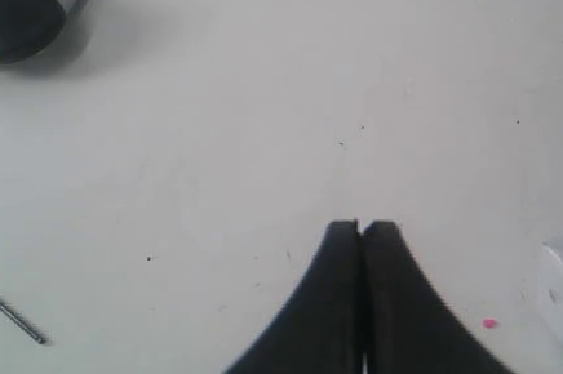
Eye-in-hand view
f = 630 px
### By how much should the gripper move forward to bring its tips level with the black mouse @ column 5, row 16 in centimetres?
28.8 centimetres.

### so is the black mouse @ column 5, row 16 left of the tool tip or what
Yes.

